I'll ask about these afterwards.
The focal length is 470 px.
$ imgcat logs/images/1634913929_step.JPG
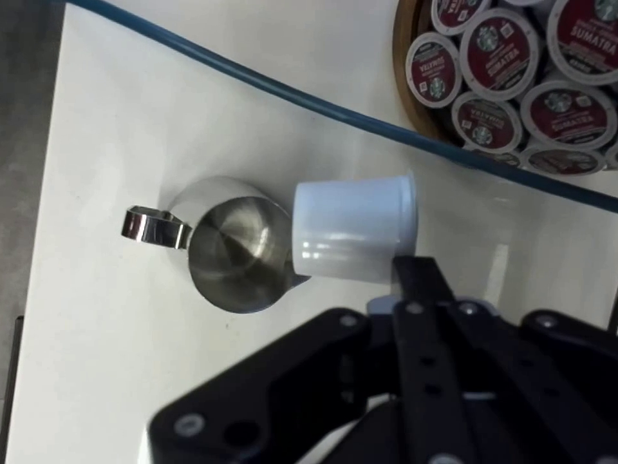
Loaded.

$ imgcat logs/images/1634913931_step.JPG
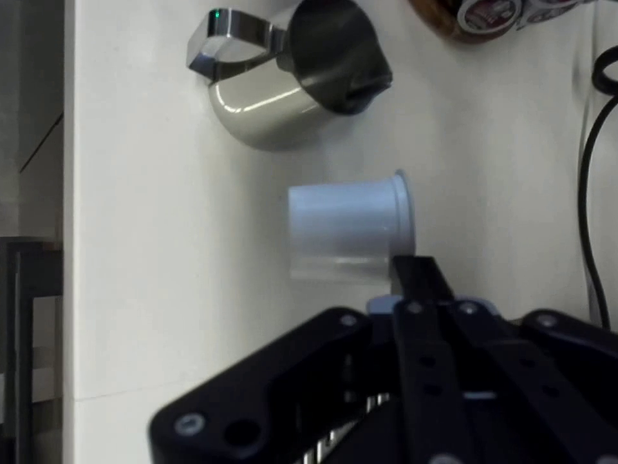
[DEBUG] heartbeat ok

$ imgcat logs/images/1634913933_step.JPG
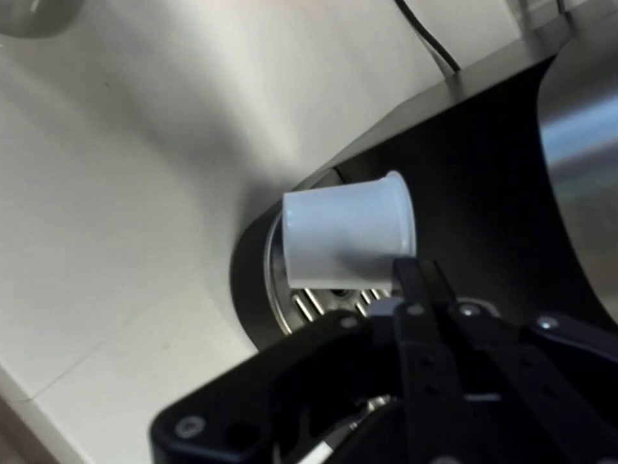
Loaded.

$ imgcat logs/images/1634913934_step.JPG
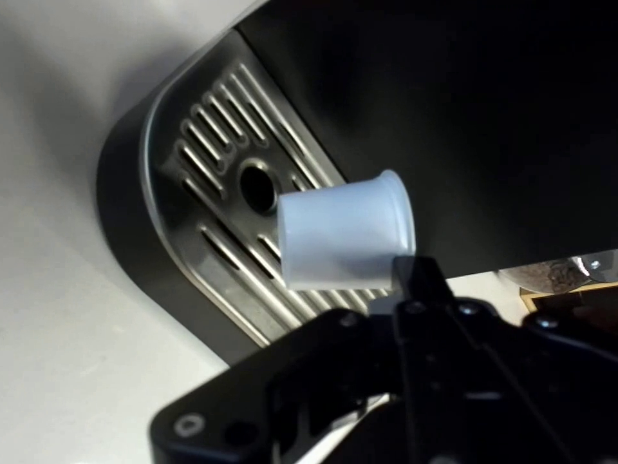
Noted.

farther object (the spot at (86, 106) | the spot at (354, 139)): The spot at (354, 139).
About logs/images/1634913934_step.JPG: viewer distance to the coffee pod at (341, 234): 17.1 cm.
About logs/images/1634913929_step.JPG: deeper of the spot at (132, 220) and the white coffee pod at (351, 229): The spot at (132, 220).
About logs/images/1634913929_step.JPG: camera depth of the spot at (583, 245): 48.5 cm.
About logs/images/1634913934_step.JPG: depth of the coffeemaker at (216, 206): 20.2 cm.
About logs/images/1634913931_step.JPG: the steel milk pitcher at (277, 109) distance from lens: 26.3 cm.
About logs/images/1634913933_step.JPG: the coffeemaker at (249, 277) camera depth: 29.4 cm.
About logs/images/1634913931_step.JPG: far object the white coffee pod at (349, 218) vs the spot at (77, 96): The spot at (77, 96).
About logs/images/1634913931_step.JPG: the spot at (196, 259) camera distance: 30.6 cm.
